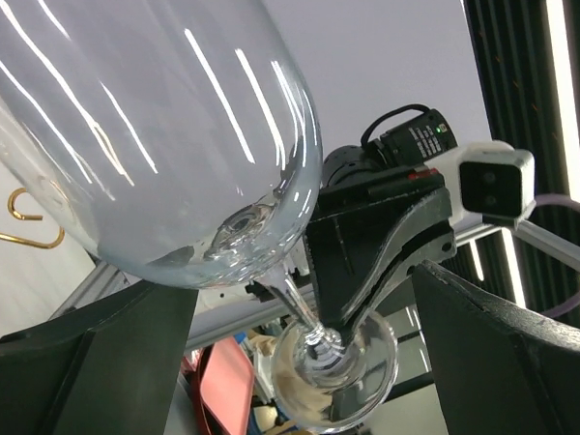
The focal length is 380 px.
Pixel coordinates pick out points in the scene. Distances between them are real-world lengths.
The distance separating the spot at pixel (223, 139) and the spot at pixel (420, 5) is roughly 84.1 cm.
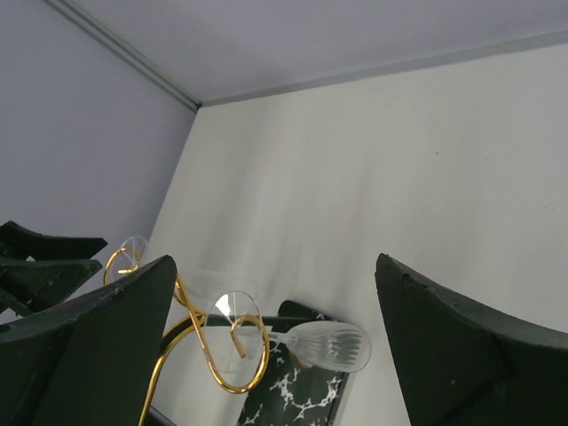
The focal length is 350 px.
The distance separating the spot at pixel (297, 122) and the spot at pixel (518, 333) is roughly 68.2 cm.
